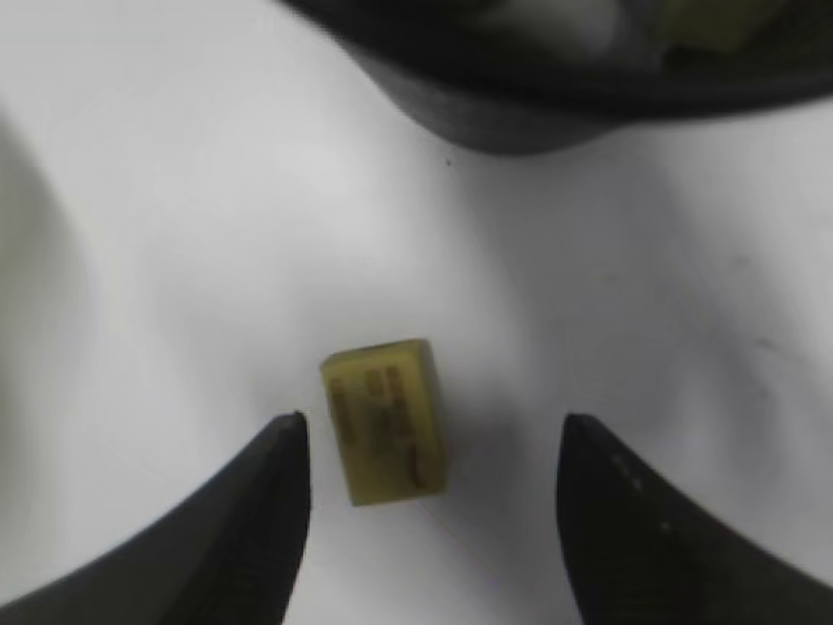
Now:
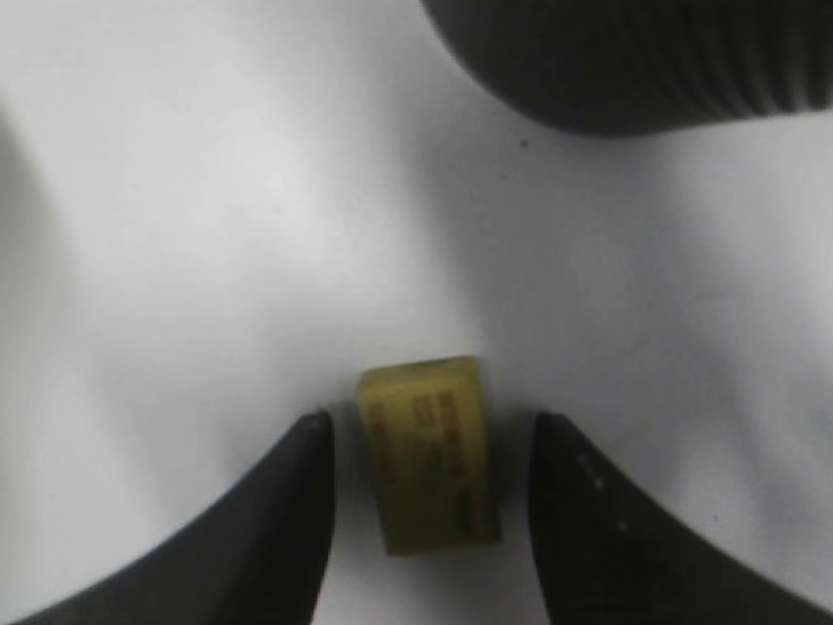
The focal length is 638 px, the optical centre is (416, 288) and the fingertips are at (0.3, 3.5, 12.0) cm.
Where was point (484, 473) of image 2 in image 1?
[432, 433]
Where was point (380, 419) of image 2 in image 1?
[340, 391]
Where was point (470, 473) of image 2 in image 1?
[417, 433]
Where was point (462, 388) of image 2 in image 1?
[407, 363]
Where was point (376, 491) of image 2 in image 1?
[340, 451]
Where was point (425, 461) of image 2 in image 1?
[377, 423]
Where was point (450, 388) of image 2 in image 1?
[396, 363]
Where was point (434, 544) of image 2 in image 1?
[389, 494]
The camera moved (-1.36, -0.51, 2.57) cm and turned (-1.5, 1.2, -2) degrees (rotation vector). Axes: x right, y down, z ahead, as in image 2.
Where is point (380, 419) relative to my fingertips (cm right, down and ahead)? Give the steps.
Same point in image 1: (340, 391)
Lens distortion: small
Corrected for the turn = (340, 391) rotated by (1.5, -1.2, 2) degrees = (323, 371)
Shift in x = 323 - 380 = -57 px
Pixels from centre = 323 - 416 = -93 px
Depth = (focal length · move right - pixels from centre · move ahead) / shift = (638 · (-1.36) - (-93) · 2.57) / (-57) = (-867.68 - (-239.01)) / (-57) = -628.67 / (-57) = 11.0 cm
Right of the camera = (x - centre x) · depth / focal length = (380 - 416) · 11.0 / 638 = -0.6 cm
Down from the camera = (y - centre y) · depth / focal length = (419 - 288) · 11.0 / 638 = 2.3 cm
From the fingertips = (right, down, depth) - fingertips = (-0.6, 2.3, 11.0) - (0.3, 3.5, 12.0) = (-0.9, -1.2, -1.0) cm
Would the fingertips close on that exact spot? maybe
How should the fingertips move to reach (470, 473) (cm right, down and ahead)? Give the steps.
Same point in image 1: (417, 433)
Lens distortion: small
Corrected for the turn = (417, 433) rotated by (1.5, -1.2, 2) degrees = (399, 415)
Shift in x = 399 - 470 = -71 px
Pixels from centre = 399 - 416 = -17 px
Depth = (focal length · move right - pixels from centre · move ahead) / shift = (638 · (-1.36) - (-17) · 2.57) / (-71) = (-867.68 - (-43.69)) / (-71) = -823.99 / (-71) = 11.6 cm
Right of the camera = (x - centre x) · depth / focal length = (470 - 416) · 11.6 / 638 = 1.0 cm
Down from the camera = (y - centre y) · depth / focal length = (473 - 288) · 11.6 / 638 = 3.4 cm
From the fingertips = (right, down, depth) - fingertips = (1.0, 3.4, 11.6) - (0.3, 3.5, 12.0) = (0.7, -0.1, -0.4) cm
Would the fingertips close on that exact spot? yes
